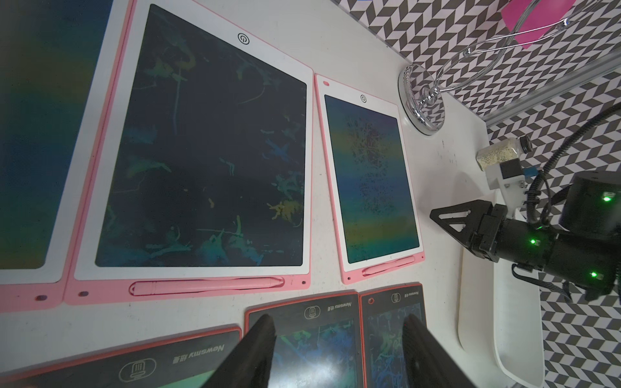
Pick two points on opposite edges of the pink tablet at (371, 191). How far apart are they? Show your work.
Physical size ≈ 29.0 cm
Edges: (358, 90), (383, 273)
Size in the image = √((383 - 358)² + (273 - 90)²) = 185 px
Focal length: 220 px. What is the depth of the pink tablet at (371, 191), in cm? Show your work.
Distance from the camera = focal length · physical size / size in the image = 220 · 29.0 / 185 = 34.5 cm
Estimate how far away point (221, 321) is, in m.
0.20
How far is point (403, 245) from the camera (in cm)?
37.0
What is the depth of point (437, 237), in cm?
43.5
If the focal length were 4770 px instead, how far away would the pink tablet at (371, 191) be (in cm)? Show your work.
Distance from the camera = focal length · physical size / size in the image = 4770 · 29.0 / 185 = 747.7 cm
